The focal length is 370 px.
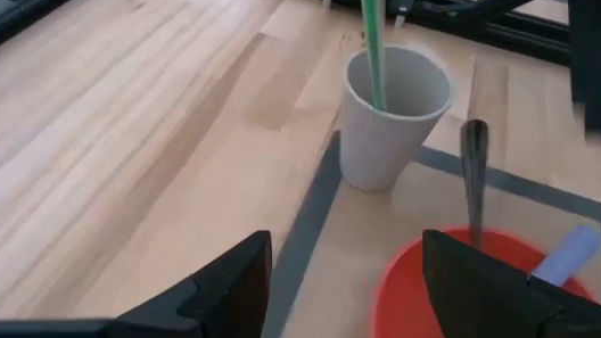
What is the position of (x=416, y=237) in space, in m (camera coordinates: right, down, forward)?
(0.101, 0.060, 0.316)

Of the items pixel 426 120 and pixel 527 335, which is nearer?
pixel 527 335

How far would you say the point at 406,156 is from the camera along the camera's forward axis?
0.29 m

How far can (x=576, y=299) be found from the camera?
0.06 metres

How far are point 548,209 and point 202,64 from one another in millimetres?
400

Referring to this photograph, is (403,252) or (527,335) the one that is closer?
(527,335)

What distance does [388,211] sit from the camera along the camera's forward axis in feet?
1.08

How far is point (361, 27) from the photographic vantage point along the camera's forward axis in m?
0.51

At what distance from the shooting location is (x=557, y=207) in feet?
1.13

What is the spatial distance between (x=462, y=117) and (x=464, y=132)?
0.18 meters

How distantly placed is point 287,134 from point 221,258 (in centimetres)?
30.0

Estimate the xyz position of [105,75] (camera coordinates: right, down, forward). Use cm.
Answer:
(-21.5, -10.2, 41.8)

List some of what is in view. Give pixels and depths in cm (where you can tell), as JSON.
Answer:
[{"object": "green straw", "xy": [370, 34]}, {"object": "metal utensil", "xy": [472, 173], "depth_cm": 24.3}]

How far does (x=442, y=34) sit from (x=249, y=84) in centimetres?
28.6

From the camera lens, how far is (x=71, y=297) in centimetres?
26.9

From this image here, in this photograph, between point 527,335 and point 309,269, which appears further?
point 309,269

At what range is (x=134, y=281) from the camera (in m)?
0.28

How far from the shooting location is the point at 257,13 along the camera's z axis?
514 mm
